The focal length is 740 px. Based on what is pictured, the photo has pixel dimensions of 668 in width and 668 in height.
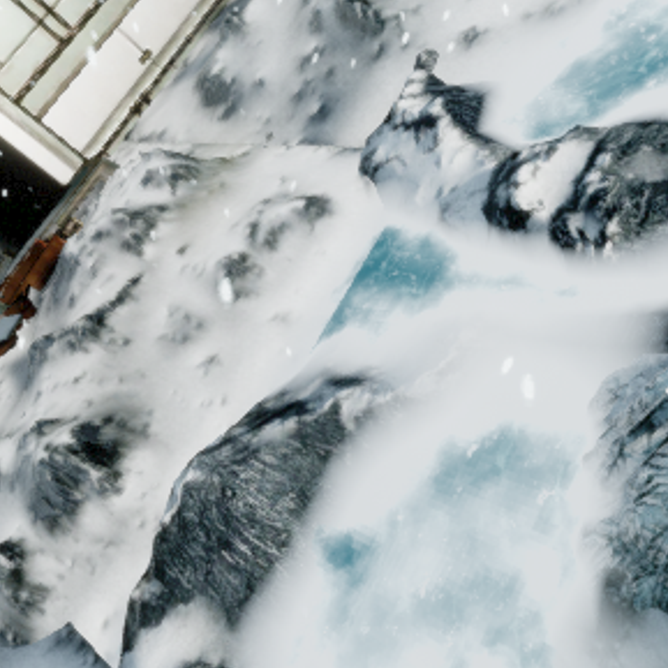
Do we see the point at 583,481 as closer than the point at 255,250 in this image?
Yes

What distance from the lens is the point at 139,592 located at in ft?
17.1

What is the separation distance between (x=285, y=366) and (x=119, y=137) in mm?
6155

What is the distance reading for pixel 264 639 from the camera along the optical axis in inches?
180

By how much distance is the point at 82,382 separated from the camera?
667 centimetres

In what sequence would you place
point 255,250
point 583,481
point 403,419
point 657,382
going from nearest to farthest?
1. point 657,382
2. point 583,481
3. point 403,419
4. point 255,250

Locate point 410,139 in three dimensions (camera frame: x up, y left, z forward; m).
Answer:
(1.73, -0.66, 6.39)

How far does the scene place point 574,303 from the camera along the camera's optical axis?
4.54 m

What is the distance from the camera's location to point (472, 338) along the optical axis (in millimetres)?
4843

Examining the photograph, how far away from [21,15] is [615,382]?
30.6 feet

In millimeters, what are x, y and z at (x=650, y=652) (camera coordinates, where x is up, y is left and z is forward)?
(-1242, -1244, 3059)

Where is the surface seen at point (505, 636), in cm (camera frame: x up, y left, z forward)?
(-148, -84, 382)

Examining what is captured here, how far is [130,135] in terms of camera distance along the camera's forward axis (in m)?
10.5

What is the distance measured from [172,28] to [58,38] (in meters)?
1.74

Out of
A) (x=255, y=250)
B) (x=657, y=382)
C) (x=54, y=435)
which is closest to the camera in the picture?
(x=657, y=382)

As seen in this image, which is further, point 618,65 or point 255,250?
point 255,250

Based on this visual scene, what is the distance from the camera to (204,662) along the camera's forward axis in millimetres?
4575

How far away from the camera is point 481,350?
4752 millimetres

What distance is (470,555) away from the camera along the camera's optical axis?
167 inches

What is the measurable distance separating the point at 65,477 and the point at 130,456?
516 millimetres

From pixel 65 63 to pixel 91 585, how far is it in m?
7.37

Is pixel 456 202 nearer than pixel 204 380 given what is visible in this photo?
Yes

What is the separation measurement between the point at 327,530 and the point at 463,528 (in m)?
0.89
